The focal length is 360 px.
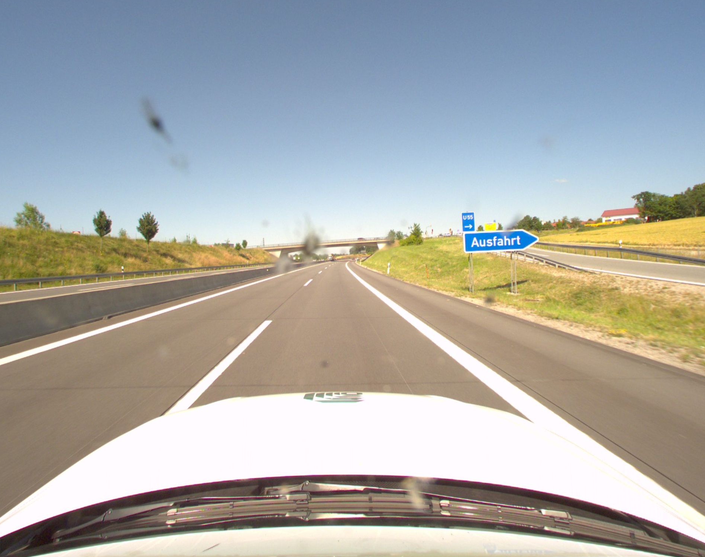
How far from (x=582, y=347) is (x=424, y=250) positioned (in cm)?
5504

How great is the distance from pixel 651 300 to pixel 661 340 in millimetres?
5504

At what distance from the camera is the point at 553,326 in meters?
8.02

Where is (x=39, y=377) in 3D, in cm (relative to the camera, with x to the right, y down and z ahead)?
(-420, 131, 463)

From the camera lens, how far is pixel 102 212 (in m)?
41.6

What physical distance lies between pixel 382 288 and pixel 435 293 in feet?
11.1

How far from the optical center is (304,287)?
18949 millimetres

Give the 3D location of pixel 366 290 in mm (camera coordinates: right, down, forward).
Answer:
(607, 500, 17277)

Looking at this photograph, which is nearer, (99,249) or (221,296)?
(221,296)

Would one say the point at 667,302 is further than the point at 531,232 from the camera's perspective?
No

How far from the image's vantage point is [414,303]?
12.0 meters

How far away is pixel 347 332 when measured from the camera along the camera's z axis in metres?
7.42

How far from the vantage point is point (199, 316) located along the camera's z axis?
9569 mm

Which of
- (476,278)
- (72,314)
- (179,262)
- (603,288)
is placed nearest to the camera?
(72,314)

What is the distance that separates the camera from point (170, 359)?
5.47m

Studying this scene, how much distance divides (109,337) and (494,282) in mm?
19439

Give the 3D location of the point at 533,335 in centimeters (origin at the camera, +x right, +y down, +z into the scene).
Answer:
(340, 104, 718)

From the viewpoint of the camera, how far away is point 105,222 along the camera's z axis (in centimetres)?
4166

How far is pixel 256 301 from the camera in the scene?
12.8 meters

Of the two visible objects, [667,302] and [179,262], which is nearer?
[667,302]

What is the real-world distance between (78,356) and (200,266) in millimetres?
60171

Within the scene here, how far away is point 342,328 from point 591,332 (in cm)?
491

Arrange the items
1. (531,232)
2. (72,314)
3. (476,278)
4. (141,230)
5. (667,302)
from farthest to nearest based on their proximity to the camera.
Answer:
(141,230) > (476,278) > (531,232) > (667,302) > (72,314)
